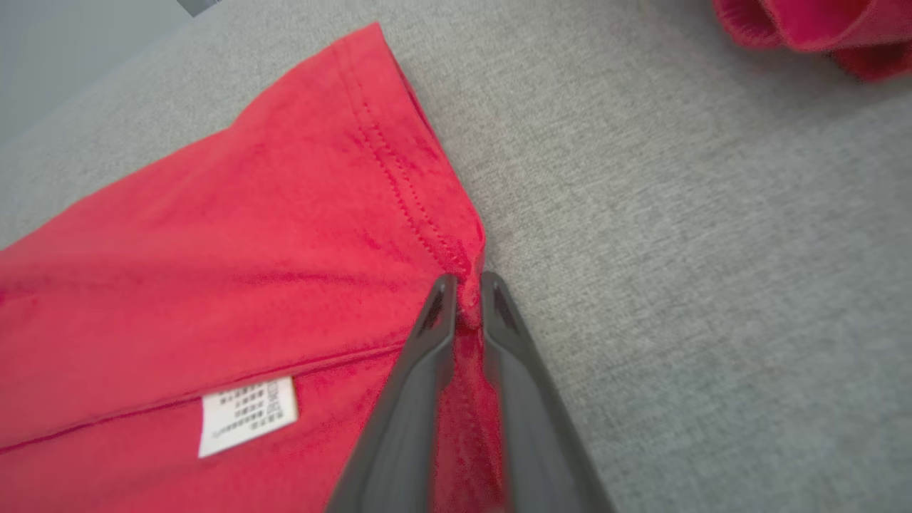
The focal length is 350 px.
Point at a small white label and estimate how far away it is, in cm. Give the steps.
Position in the image: (248, 410)
Edge pixels: (238, 388), (250, 439)
Span in the image = sqrt((250 - 238)**2 + (439 - 388)**2) = 52 px
Actual span ~ 1.5 cm
Distance from the camera = focal length * actual span / span in the image = 350 * 1.5 / 52 = 10.1 cm
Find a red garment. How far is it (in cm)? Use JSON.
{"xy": [239, 269], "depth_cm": 11.0}
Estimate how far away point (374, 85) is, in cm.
11.4
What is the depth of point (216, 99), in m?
0.17
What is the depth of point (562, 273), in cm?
9.5
